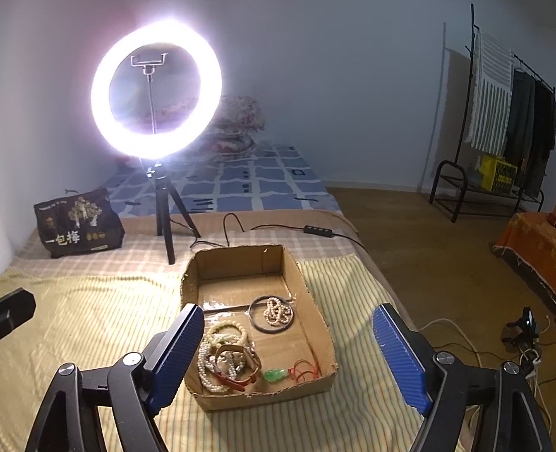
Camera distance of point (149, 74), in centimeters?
36cm
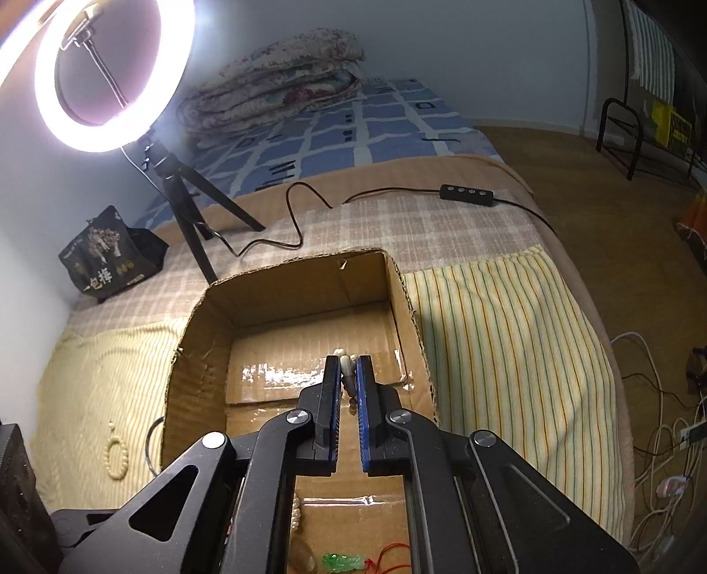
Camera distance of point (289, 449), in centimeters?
7cm
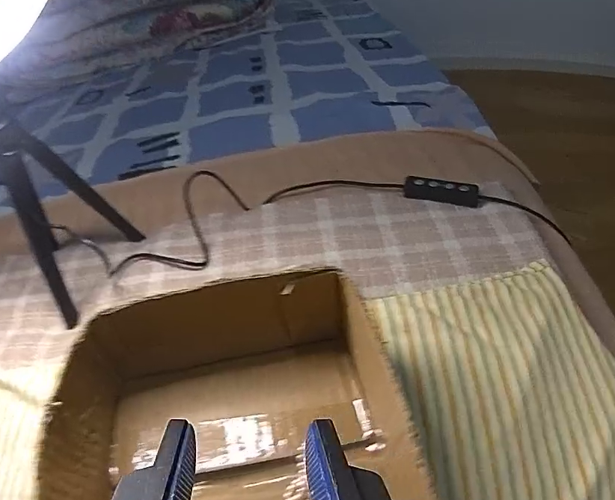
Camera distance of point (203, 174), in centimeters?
49cm
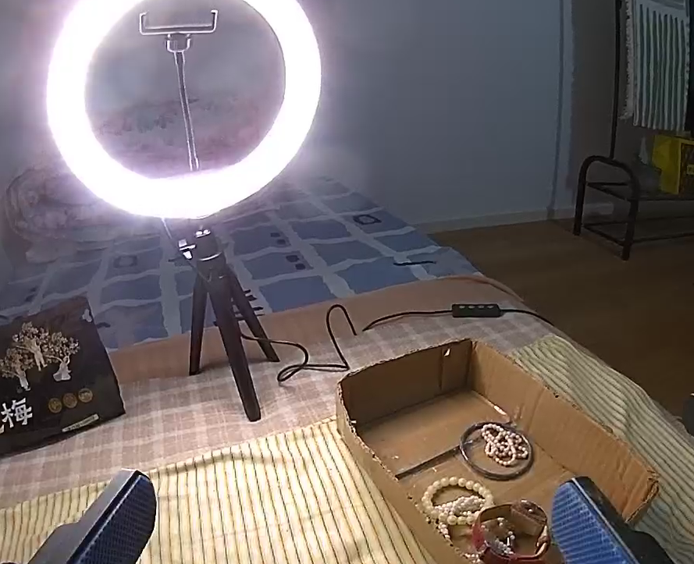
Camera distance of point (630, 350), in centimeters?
117cm
